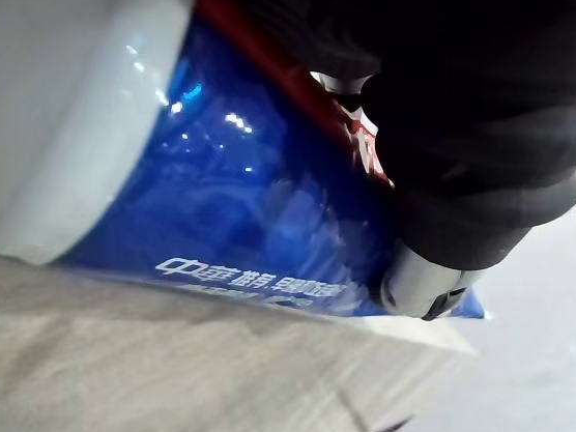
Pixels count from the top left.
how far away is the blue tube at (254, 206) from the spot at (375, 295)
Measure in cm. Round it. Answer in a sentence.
As the crow flies, the spot at (375, 295) to the blue tube at (254, 206) is 6 centimetres.
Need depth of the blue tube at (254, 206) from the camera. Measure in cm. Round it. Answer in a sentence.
The photo places the blue tube at (254, 206) at a depth of 7 centimetres.
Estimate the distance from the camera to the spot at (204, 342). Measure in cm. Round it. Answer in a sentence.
The estimated depth of the spot at (204, 342) from the camera is 10 centimetres.
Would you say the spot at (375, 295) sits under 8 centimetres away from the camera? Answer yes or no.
No.
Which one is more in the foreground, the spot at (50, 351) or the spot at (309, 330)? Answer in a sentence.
In this photo, of the spot at (50, 351) and the spot at (309, 330), the one closer to the camera is the spot at (50, 351).
